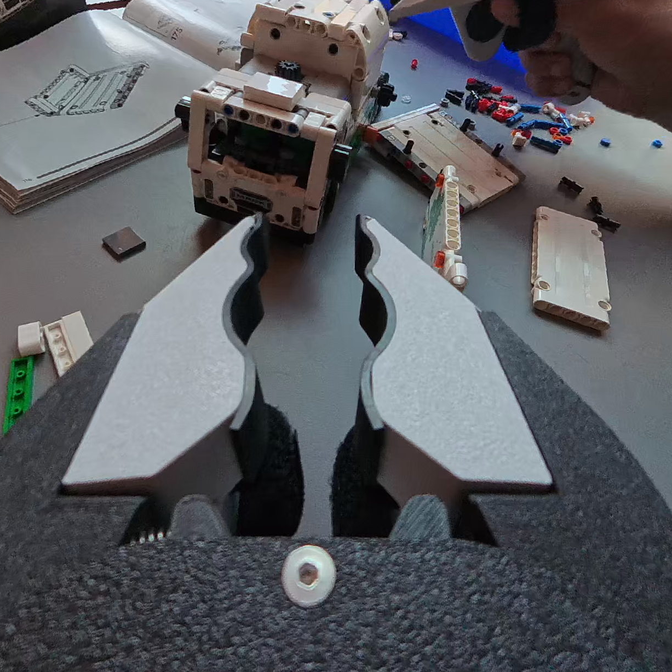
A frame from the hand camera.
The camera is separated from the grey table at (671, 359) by 9.6 in.
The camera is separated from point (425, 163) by 11.5 in.
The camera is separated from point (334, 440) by 7.4 in.
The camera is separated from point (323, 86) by 8.2 in.
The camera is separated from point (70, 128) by 10.4 in.
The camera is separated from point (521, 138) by 13.3 in.
